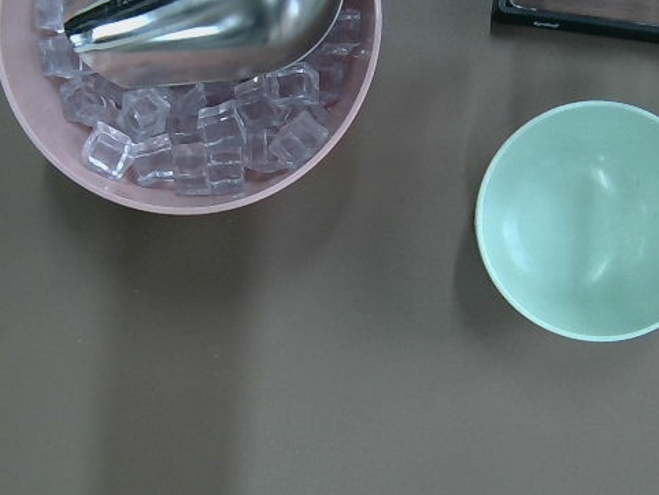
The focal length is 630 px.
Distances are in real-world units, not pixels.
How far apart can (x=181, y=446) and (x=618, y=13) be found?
0.402 meters

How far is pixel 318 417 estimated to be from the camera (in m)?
0.413

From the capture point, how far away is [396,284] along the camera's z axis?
0.418m

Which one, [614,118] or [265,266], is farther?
[265,266]

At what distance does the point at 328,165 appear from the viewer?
42.2cm

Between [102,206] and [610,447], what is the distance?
0.367 meters

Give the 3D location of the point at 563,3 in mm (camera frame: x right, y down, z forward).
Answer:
(153, -160, 423)

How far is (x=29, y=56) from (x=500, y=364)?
340 mm

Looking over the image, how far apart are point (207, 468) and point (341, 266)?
157 millimetres

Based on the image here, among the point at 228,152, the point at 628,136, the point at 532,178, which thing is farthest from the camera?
the point at 532,178

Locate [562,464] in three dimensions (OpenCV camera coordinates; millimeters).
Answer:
(150, 139, 417)

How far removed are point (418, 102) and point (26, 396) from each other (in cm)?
32.3

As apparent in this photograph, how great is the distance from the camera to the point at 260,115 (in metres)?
0.355

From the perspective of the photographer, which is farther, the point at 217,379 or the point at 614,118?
the point at 217,379

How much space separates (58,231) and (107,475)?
0.163 metres

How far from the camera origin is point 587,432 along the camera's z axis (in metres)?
0.418

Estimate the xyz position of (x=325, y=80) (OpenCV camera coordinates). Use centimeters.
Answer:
(-0.2, -9.4, 35.5)

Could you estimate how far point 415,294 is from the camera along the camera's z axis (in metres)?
0.418

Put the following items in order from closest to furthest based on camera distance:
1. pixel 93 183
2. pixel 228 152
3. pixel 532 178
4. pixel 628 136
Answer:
pixel 93 183
pixel 228 152
pixel 628 136
pixel 532 178

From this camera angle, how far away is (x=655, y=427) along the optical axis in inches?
16.53

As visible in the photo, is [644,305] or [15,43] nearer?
[15,43]

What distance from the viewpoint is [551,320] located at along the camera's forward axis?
1.226 feet

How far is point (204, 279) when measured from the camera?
41.4 centimetres
